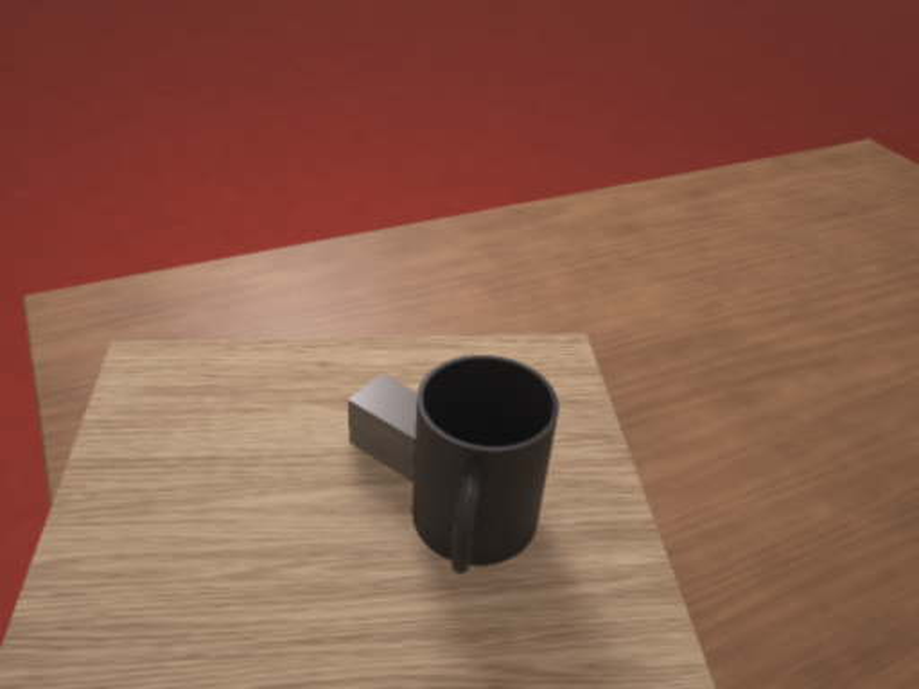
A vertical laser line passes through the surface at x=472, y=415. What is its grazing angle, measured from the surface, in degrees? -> About 0°.
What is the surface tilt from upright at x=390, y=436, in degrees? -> About 1°.
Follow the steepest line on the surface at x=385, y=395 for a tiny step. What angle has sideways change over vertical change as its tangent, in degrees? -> About 90°.
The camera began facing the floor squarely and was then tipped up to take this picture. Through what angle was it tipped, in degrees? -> About 52°.
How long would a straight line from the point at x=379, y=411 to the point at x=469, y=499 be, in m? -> About 0.132 meters.
